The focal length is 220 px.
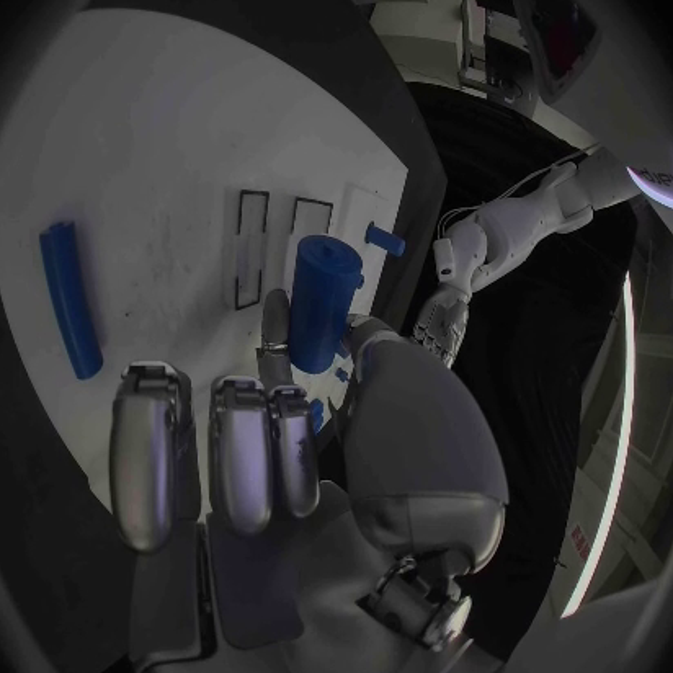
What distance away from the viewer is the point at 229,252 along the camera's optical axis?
115mm

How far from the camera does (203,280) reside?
109 mm

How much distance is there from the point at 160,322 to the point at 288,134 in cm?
11.8

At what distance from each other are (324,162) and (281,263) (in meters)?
0.076

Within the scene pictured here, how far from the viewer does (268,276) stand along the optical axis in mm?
136

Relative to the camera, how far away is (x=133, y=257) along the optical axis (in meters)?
0.071

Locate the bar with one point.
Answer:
(71, 298)

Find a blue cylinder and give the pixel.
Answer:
(320, 301)

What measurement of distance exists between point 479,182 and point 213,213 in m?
1.483

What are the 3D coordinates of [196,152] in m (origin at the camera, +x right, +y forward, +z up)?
(-0.064, 0.079, 0.072)

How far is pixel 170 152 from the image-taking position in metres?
0.068

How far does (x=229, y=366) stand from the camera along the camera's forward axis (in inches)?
5.96

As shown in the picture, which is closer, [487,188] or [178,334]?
[178,334]

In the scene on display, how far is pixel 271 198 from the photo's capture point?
0.115m

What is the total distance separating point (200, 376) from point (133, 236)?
85mm

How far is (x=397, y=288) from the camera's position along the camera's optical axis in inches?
19.51

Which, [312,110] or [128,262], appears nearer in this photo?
[128,262]

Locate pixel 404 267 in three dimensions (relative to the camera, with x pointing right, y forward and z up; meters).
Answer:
(0.153, 0.481, 0.126)

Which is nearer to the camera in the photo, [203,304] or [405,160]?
[203,304]
